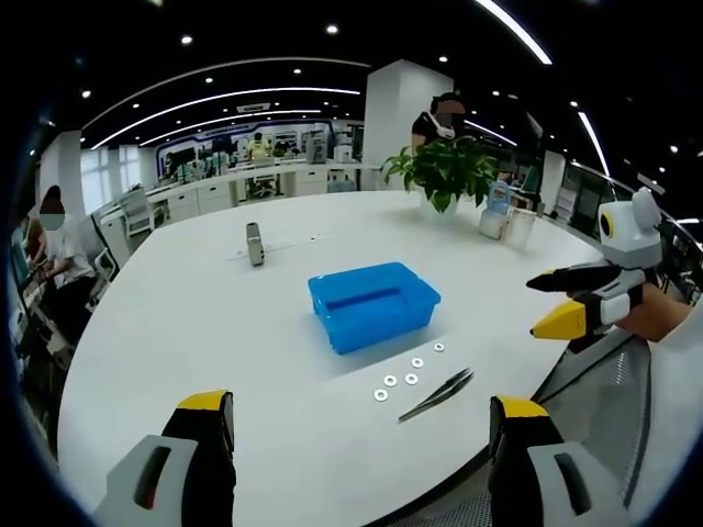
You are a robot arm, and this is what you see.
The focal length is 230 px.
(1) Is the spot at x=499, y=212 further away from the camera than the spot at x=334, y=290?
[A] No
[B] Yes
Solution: [B]
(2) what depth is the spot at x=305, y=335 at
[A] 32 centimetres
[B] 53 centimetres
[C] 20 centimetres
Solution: [A]
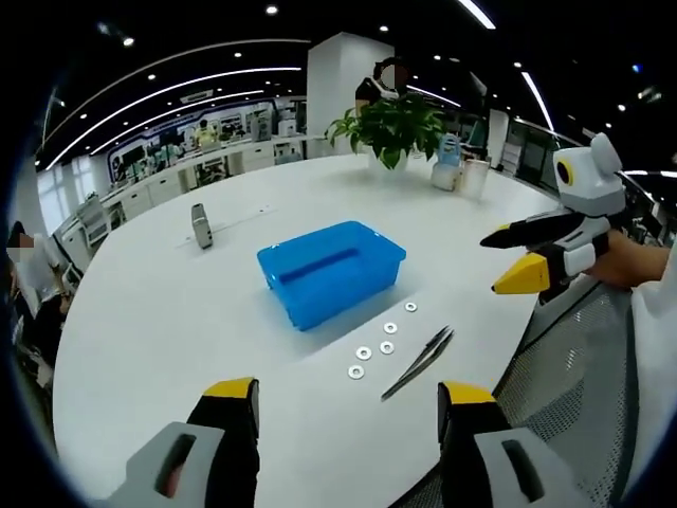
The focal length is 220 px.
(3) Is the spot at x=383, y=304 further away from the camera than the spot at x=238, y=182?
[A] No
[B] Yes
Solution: [A]
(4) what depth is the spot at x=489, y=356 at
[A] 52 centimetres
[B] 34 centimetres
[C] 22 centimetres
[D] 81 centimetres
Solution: [C]
